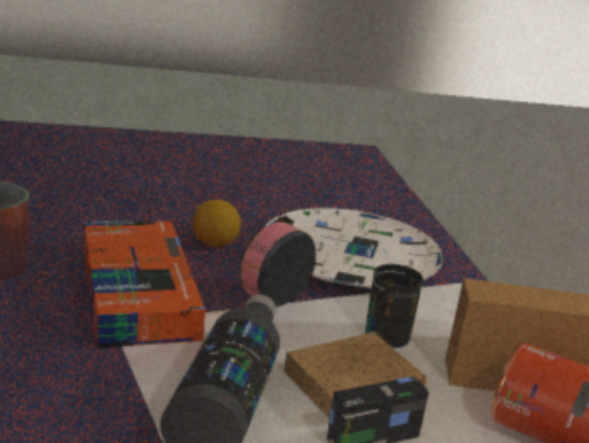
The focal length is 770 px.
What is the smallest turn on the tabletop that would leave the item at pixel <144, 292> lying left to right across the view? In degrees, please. 74
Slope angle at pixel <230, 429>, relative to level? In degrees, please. 89
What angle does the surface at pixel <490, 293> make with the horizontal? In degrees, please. 1
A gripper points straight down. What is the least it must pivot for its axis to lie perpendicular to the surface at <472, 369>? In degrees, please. 90
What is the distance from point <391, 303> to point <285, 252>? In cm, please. 12.2
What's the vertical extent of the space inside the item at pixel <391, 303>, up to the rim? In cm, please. 6.8
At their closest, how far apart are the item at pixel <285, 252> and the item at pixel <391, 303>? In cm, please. 8.0
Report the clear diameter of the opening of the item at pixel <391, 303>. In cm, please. 4.7
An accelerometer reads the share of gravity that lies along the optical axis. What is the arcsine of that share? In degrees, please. 22
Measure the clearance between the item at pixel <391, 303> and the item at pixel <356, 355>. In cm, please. 1.3
